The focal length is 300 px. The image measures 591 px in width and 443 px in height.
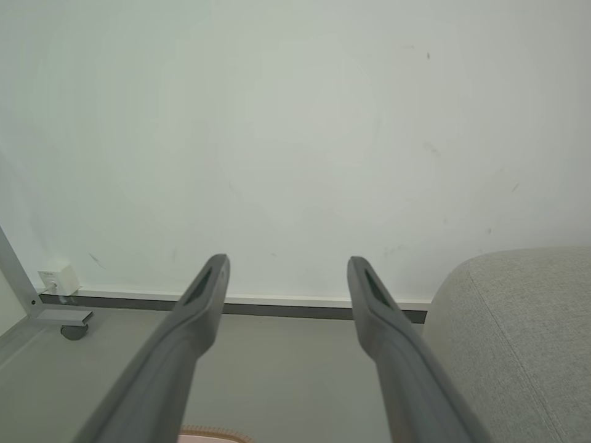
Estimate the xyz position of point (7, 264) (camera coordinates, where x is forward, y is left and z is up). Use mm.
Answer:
(730, 737, -108)

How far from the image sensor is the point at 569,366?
0.239 metres

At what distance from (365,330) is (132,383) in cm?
5.9

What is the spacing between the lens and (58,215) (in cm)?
81.2

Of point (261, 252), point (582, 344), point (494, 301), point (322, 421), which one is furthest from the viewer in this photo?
point (261, 252)

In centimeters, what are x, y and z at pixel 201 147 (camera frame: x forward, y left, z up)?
(66.5, 20.7, 16.0)

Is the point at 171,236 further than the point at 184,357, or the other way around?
the point at 171,236

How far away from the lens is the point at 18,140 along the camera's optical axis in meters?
0.740

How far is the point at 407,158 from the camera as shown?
599mm

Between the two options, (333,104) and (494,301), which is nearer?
(494,301)

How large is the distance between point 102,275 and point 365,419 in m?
0.816

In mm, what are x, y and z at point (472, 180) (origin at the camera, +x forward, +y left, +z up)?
(594, -344, 80)

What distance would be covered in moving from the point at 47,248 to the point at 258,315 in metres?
0.665

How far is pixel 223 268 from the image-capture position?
0.096 metres

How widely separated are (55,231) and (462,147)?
104.8 cm

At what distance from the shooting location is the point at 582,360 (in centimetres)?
23.9

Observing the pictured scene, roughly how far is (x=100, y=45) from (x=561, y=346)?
2.845 ft

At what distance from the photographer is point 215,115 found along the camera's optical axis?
63.3cm

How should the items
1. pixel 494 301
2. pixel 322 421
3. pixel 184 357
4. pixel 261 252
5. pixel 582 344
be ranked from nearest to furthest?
pixel 184 357, pixel 582 344, pixel 494 301, pixel 322 421, pixel 261 252

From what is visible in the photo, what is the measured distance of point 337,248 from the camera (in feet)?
2.317

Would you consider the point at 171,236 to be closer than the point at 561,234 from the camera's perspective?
No

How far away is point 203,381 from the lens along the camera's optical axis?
64.6 cm

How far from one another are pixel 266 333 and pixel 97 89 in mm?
682
